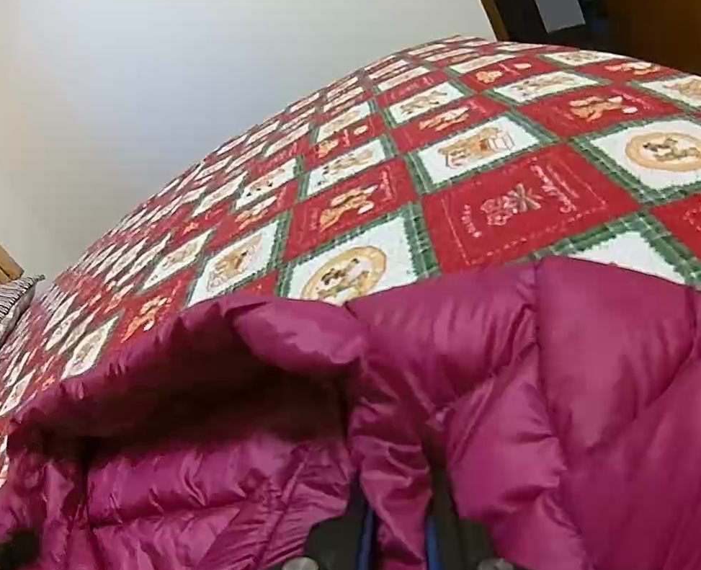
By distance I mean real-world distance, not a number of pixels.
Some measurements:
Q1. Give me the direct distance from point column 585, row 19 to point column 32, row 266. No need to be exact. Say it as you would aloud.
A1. One hundred seventy-four inches

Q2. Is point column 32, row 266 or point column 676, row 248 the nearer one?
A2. Point column 676, row 248

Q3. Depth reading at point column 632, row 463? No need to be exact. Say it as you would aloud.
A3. Three inches

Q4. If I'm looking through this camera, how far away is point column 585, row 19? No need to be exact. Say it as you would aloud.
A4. One hundred twenty inches

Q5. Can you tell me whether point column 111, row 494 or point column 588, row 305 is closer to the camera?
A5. Point column 588, row 305

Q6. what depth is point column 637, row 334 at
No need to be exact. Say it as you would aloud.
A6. Four inches

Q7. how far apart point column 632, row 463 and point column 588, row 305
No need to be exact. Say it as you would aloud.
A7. Two inches

